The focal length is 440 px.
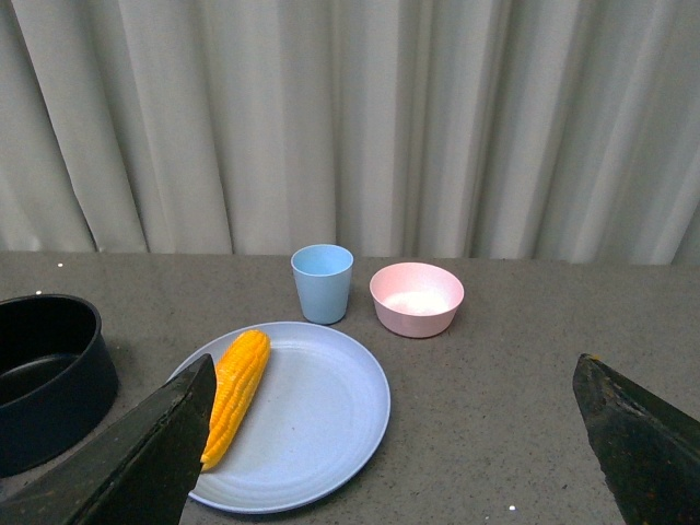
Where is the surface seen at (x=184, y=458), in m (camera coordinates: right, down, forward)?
(-0.032, 0.037, 0.084)

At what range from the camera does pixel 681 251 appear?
71.0 cm

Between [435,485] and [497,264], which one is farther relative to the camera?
[497,264]

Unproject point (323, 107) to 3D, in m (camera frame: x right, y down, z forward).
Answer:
(-0.038, -0.222, 0.603)

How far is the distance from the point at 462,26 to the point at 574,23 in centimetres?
13.7

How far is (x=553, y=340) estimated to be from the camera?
0.54 metres

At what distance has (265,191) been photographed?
666mm

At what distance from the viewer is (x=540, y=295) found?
628mm

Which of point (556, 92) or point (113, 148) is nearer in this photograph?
point (556, 92)

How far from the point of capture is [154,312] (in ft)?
1.92

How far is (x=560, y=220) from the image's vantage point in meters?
0.71

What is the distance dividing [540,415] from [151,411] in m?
0.44

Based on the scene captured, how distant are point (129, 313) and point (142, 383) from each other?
14.6cm

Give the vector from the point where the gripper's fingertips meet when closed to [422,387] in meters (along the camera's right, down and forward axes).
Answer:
(0.070, 0.107, 0.368)

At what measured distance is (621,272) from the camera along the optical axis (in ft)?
2.25

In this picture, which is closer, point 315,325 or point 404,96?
point 315,325

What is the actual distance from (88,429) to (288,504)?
8.79 inches

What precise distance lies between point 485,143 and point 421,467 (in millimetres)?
468

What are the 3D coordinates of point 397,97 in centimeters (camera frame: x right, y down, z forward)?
(6.4, -23.0, 58.9)

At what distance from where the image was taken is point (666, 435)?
74mm

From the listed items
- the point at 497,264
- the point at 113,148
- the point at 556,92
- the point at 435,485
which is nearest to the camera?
the point at 435,485

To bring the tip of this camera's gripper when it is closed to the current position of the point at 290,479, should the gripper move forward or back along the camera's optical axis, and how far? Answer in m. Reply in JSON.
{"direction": "forward", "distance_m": 0.272}

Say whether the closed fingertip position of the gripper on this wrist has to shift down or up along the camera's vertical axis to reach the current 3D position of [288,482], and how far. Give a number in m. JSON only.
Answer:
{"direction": "down", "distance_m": 0.161}

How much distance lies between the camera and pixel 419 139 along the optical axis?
0.66 metres

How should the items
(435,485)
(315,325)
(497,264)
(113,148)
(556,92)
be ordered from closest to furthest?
(435,485) → (315,325) → (556,92) → (113,148) → (497,264)

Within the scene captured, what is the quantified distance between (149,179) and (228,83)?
19.9cm

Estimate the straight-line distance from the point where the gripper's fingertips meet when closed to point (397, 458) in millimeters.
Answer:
330
